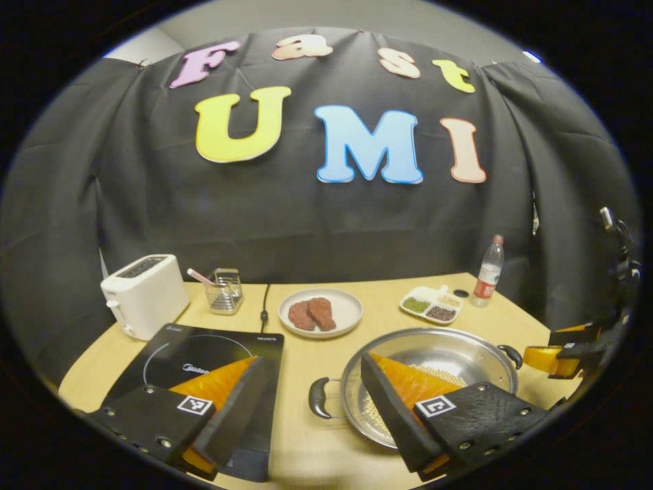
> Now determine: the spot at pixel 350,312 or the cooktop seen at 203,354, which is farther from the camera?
The farther one is the spot at pixel 350,312.
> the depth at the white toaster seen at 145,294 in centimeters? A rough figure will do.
36 centimeters or so.
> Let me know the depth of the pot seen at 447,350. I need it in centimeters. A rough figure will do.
32 centimeters or so.
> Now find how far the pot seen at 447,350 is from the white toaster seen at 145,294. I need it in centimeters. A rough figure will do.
That's roughly 66 centimeters.
